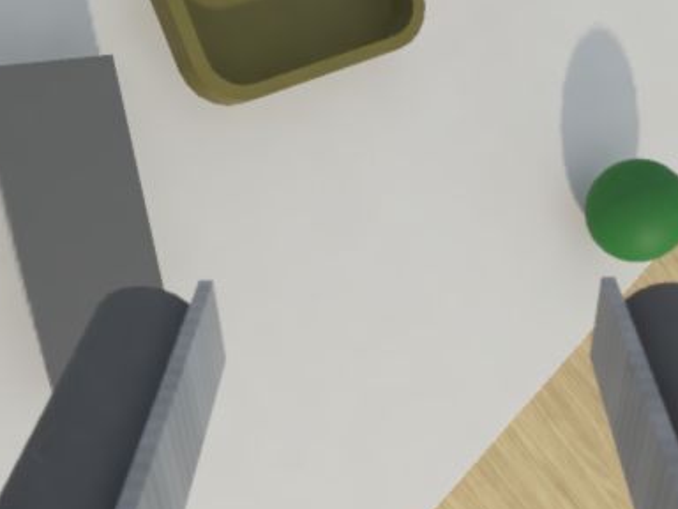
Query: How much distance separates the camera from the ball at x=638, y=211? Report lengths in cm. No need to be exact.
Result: roughly 41 cm
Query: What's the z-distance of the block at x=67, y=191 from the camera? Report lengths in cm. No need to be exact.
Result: roughly 32 cm
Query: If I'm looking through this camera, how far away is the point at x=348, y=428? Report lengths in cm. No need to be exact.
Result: roughly 40 cm
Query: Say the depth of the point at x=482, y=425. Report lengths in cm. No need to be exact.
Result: roughly 44 cm
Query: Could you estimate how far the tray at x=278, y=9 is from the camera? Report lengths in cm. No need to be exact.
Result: roughly 37 cm
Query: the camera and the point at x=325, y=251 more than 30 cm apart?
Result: yes
